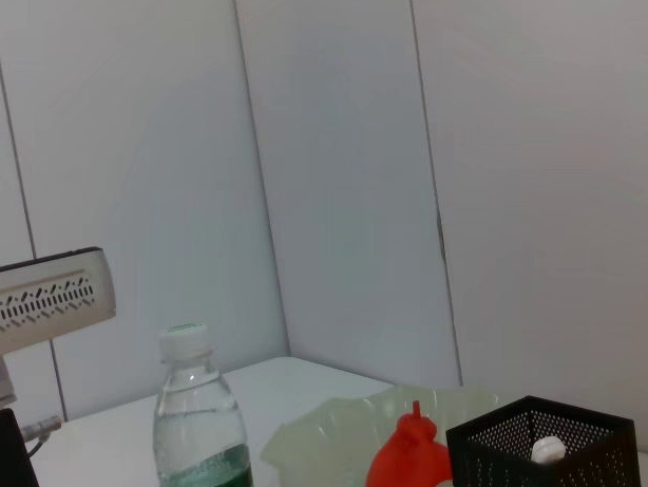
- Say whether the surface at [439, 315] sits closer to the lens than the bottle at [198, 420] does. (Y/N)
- N
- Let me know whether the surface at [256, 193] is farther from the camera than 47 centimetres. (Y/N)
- Y
